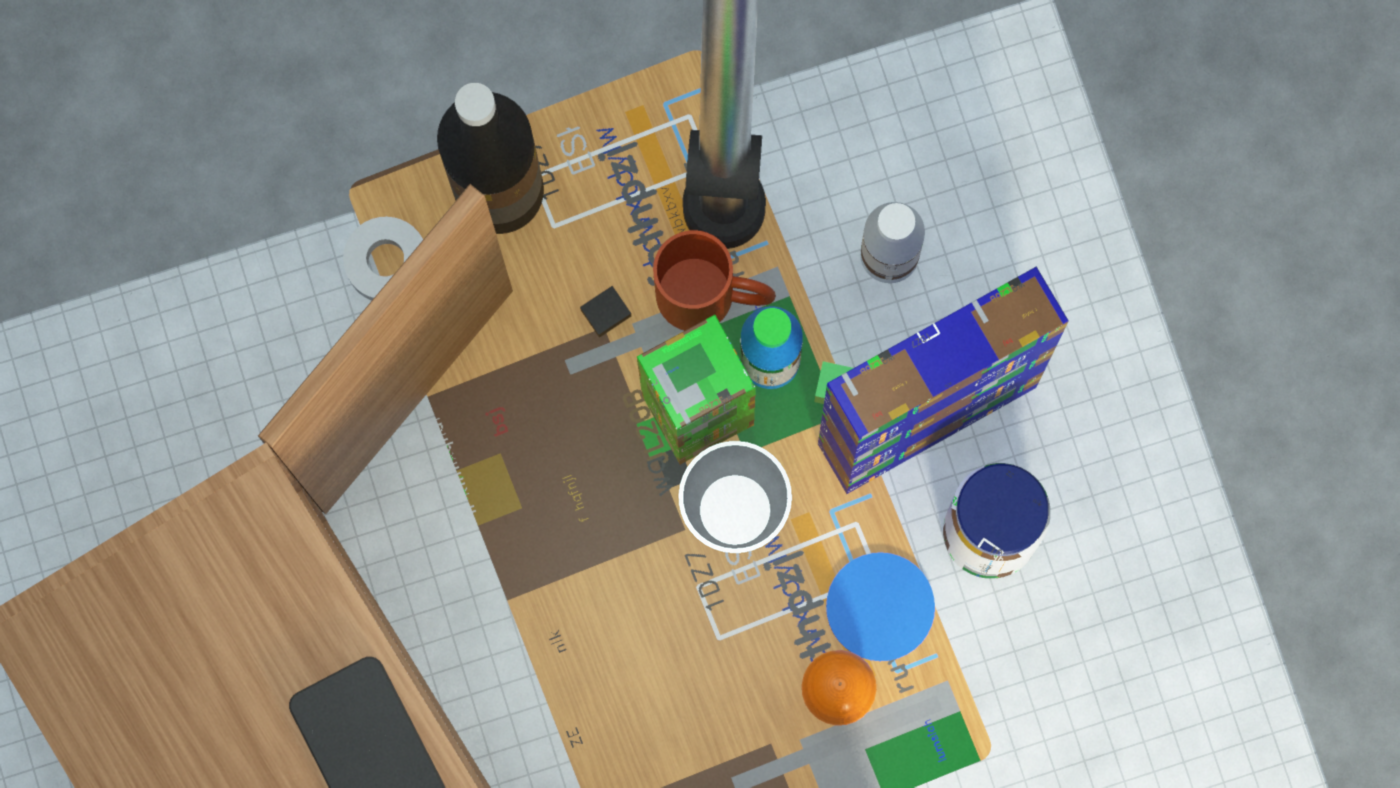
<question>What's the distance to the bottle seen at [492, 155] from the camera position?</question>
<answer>about 2.85 m</answer>
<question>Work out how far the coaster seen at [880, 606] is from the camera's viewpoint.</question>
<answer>about 3.00 m</answer>
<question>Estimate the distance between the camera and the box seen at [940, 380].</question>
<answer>about 2.73 m</answer>
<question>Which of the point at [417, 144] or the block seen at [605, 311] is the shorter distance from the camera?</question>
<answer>the block seen at [605, 311]</answer>
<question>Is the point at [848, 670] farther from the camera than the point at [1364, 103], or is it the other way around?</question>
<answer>the point at [1364, 103]</answer>
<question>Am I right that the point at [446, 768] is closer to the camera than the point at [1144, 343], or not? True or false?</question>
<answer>true</answer>
